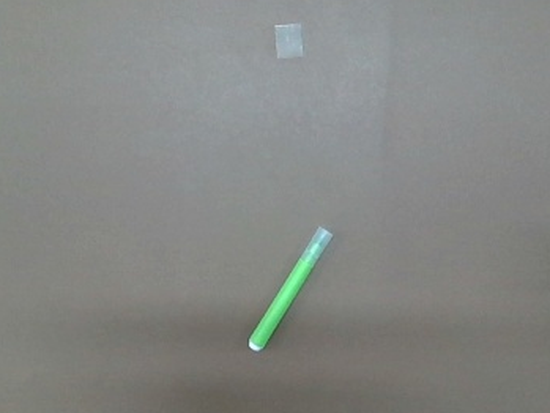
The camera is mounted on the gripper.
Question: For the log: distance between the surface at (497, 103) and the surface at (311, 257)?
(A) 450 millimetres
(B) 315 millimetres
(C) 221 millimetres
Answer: (C)

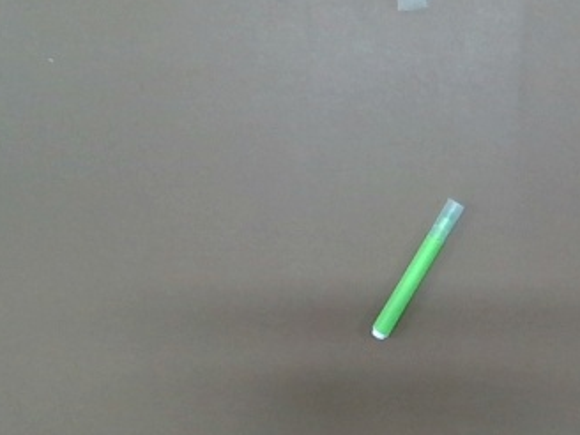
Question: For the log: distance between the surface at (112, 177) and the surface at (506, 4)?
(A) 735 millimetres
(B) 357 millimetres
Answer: (B)

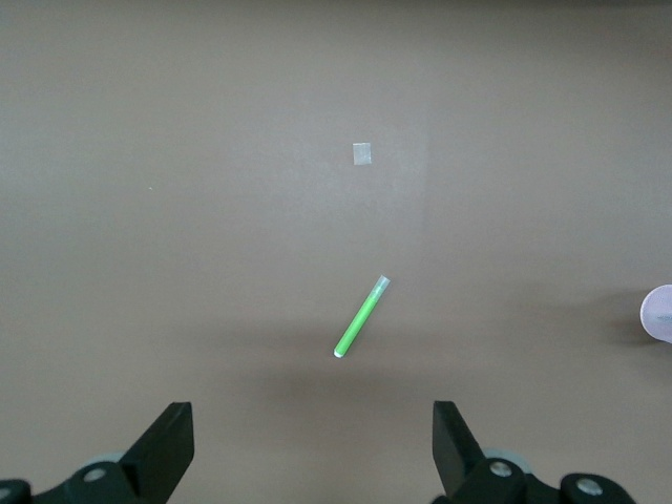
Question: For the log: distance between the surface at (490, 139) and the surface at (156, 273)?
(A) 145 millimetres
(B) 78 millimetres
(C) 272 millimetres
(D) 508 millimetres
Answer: (D)

